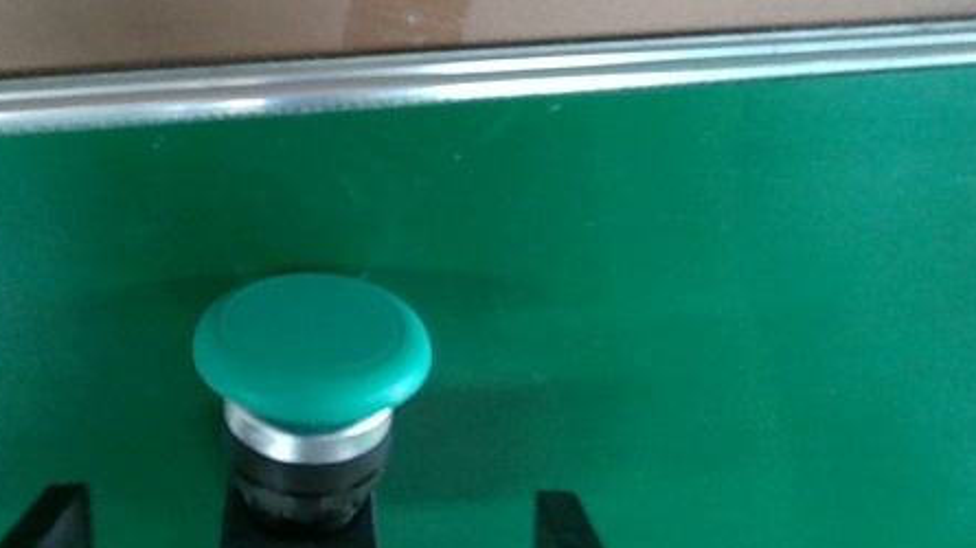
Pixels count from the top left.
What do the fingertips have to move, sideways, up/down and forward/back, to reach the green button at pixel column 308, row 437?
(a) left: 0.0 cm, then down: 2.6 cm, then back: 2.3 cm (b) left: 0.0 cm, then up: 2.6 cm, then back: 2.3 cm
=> b
